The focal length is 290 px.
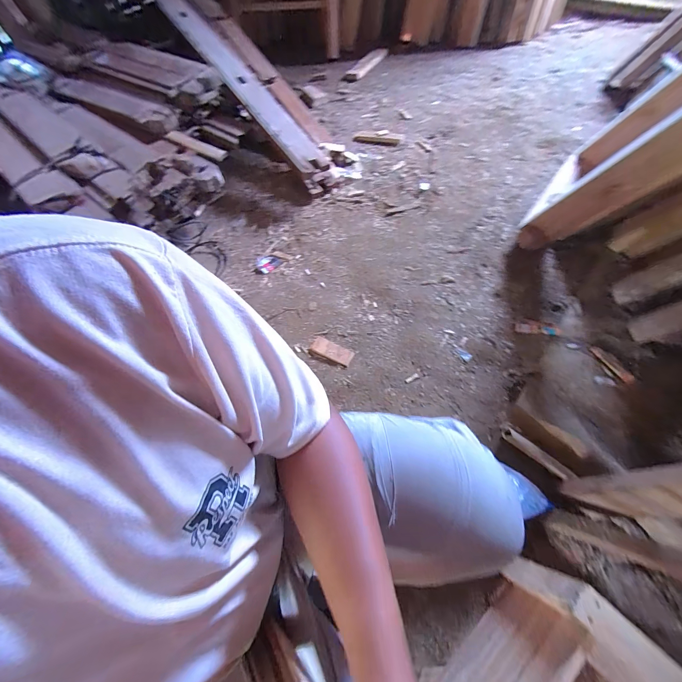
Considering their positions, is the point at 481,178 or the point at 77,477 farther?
the point at 481,178

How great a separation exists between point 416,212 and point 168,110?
3.776 ft

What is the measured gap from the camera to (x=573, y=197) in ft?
2.824

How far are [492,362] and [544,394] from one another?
14.9 centimetres

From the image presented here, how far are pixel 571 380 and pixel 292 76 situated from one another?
245.7cm

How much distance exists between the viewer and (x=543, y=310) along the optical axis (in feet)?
2.970

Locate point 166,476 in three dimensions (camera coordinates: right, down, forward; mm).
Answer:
(-114, 88, 192)

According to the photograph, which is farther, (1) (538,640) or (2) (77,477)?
(1) (538,640)

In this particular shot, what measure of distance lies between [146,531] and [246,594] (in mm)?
199

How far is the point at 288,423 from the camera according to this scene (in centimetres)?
29.0

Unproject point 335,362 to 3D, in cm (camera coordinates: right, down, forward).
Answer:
(-1.8, 7.1, 94.9)

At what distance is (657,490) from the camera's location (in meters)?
0.454

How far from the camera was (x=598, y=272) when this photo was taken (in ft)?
3.094

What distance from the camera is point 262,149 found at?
161.8 centimetres

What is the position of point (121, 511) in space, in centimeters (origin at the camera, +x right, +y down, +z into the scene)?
(-13.0, 10.1, 17.4)

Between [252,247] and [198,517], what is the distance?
115.4cm

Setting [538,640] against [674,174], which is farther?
[674,174]

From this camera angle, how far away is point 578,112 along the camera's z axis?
4.384 ft

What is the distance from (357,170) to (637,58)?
4.502ft

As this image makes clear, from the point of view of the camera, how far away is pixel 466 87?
1.538 meters

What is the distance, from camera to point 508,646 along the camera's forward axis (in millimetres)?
457

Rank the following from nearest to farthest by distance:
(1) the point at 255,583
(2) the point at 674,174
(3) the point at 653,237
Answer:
(1) the point at 255,583 < (2) the point at 674,174 < (3) the point at 653,237

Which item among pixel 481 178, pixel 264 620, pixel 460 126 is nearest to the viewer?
pixel 264 620
